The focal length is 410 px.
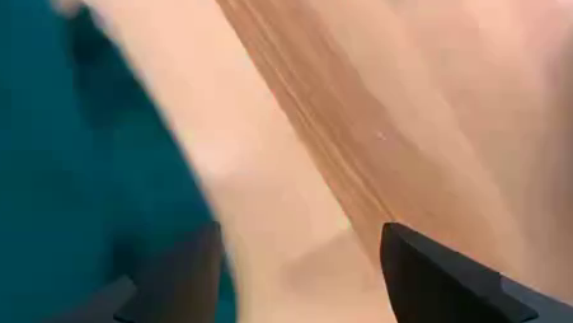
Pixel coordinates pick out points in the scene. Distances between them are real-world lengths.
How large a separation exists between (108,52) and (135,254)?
0.066m

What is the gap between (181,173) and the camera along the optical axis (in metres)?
0.133

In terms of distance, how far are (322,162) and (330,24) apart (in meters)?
0.043

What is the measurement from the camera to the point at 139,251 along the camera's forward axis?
0.438ft

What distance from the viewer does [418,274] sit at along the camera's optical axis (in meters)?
0.084

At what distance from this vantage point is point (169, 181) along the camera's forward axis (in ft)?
0.436

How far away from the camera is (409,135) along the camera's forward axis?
0.131 m

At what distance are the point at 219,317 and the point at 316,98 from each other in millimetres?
78

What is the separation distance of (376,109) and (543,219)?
63mm

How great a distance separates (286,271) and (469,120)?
7.5 centimetres

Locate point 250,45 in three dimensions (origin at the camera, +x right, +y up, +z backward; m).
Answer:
(-0.011, 0.037, -0.132)

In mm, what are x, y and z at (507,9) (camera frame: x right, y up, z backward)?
(68, 46, -129)

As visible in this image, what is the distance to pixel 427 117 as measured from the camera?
5.14 inches

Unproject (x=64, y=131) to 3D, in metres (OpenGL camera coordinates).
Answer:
(-0.072, 0.010, -0.132)

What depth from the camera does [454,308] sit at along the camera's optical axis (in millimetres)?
72

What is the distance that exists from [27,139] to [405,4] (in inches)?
5.05

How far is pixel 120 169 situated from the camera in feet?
0.435

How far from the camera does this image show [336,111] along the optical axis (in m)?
0.132
